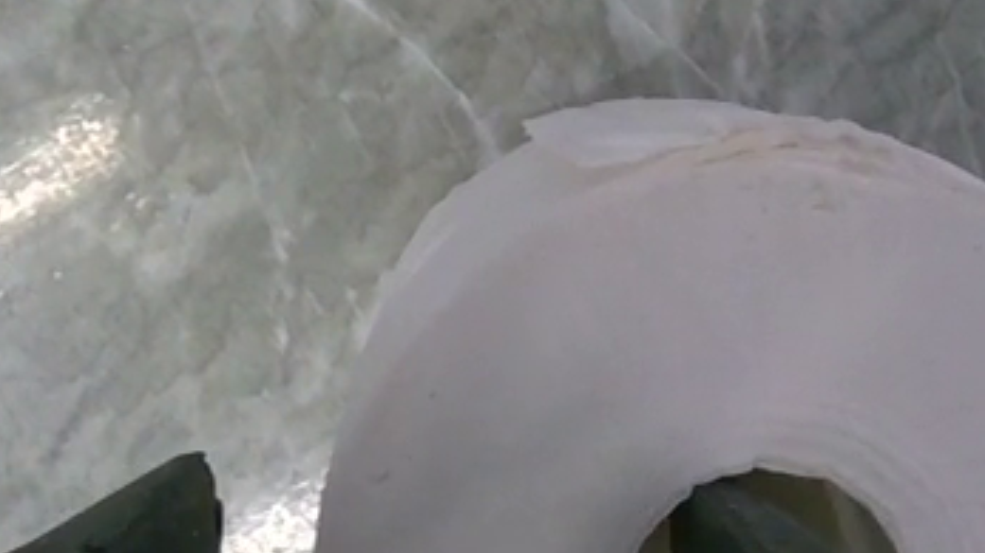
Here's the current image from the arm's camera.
> Tell me if the white roll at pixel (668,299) is further right than the fingers. Reply YES or NO.
YES
> Project the fingertip-to-white roll vector onto the approach axis: how long is it?
5 mm
